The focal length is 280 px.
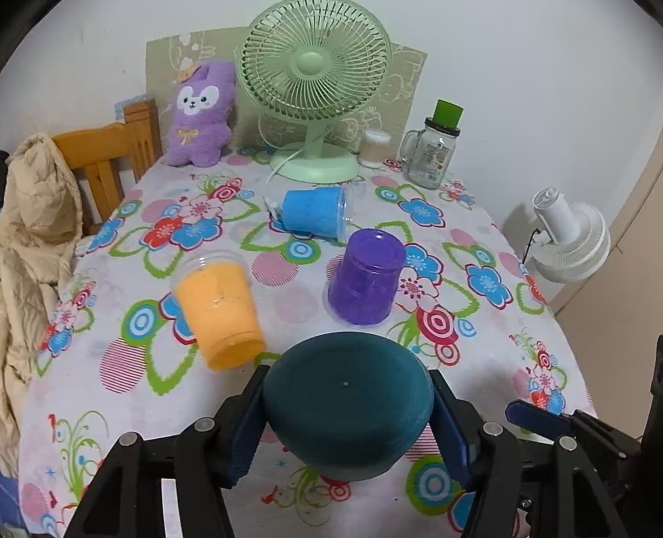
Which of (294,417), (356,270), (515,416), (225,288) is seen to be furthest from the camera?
(356,270)

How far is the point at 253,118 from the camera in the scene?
533 mm

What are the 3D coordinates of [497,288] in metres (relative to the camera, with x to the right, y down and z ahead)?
(0.239, 0.023, 0.351)

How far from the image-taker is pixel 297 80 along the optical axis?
31.5 cm

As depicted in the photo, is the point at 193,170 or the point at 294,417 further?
the point at 193,170

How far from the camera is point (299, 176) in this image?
0.47 m

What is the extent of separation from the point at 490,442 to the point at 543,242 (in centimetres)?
82.6

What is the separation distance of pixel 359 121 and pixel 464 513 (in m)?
0.68

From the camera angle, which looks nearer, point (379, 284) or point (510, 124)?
point (379, 284)

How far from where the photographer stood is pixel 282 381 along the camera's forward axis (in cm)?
9.3

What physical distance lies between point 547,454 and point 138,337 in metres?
0.32

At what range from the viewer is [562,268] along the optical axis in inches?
22.56

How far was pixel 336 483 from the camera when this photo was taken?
0.539 ft

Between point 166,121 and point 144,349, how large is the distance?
53.2 centimetres

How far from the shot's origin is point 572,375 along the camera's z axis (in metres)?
0.26

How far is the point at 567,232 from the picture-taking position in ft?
1.85

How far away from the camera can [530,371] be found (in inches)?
10.07

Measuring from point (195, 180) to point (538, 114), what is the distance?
33.42 inches

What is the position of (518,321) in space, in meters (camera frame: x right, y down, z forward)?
(0.252, 0.065, 0.310)

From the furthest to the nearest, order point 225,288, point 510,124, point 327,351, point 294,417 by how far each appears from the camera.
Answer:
point 510,124 > point 225,288 > point 327,351 > point 294,417

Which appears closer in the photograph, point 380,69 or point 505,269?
point 380,69

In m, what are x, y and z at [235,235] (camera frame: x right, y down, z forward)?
(-0.125, -0.045, 0.348)

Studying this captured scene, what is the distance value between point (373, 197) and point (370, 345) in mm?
402
